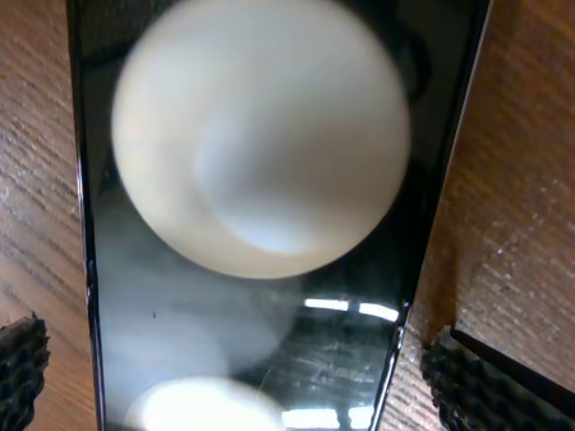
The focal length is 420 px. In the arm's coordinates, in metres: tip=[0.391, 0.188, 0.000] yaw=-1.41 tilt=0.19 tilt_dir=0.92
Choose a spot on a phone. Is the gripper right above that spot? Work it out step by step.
Phone: at (284, 345)
Where the gripper would land: (242, 345)
Offset right in the image ≈ 0.010 m
Offset up in the image ≈ 0.000 m
Image right, in the arm's axes = (cos(yaw), sin(yaw)) = (cos(-1.41), sin(-1.41)) = (0.160, -0.987)
Image up, in the arm's axes = (-sin(yaw), cos(yaw)) = (0.987, 0.160)
Move = offset right × image right + offset up × image up = 0.010 × (0.160, -0.987) + 0.000 × (0.987, 0.160) = (0.002, -0.010) m
Target = tip + move = (0.391, 0.188) + (0.002, -0.010) = (0.393, 0.178) m
Distance to move = √(0.002² + (-0.010)²) = 0.010 m
Lined up (within 0.02 m)? 0.010 < 0.02, so yes
